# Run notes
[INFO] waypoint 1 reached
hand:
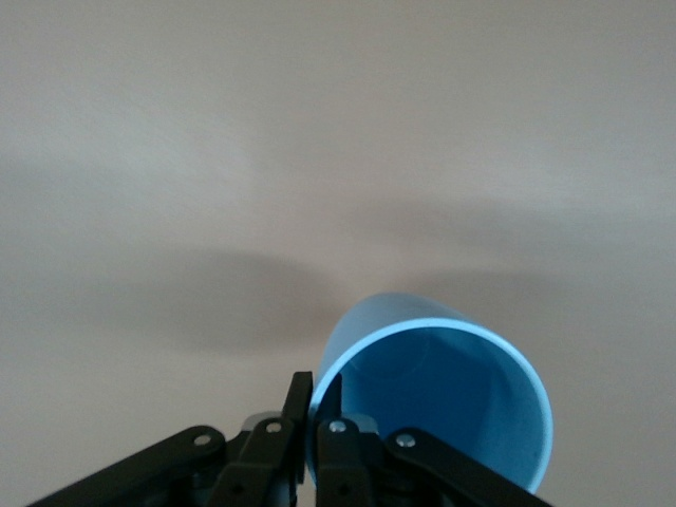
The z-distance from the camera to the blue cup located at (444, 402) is 196 millimeters.
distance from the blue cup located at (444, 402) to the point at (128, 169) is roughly 250 millimeters
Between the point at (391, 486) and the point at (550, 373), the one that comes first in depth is the point at (391, 486).
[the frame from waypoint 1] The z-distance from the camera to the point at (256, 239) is 291 millimeters.
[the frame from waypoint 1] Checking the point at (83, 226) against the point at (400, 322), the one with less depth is the point at (400, 322).
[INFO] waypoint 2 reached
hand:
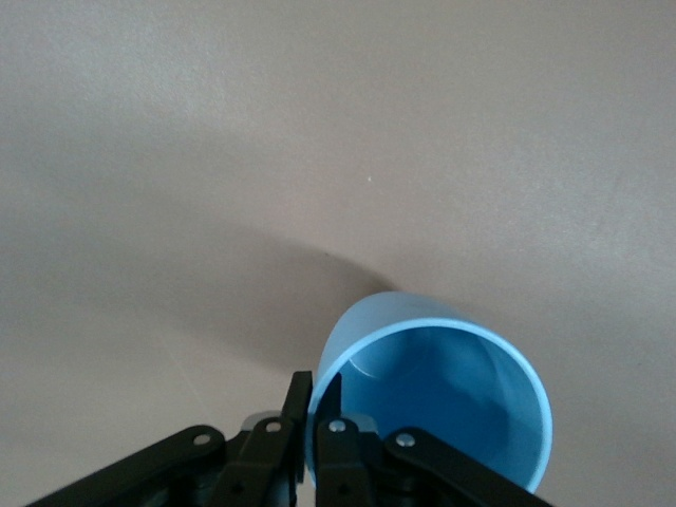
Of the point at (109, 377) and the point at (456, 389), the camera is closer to the point at (456, 389).
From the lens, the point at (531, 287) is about 224 millimeters away.
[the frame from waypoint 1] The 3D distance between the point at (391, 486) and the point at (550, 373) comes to 260 millimeters.
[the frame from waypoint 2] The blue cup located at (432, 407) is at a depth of 198 millimeters.
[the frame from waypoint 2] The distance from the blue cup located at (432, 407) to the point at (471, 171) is 121 millimeters.
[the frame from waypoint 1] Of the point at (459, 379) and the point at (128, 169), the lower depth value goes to the point at (459, 379).
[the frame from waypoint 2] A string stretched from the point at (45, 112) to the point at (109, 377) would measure 154 millimeters.
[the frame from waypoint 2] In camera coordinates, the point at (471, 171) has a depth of 214 millimeters.
